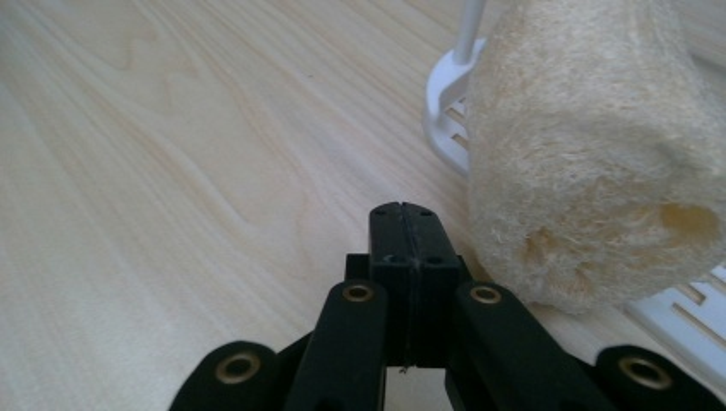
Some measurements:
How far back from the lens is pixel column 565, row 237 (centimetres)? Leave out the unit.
9.3

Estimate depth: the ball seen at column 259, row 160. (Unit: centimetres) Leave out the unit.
not visible

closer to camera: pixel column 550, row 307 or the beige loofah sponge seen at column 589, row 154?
beige loofah sponge seen at column 589, row 154

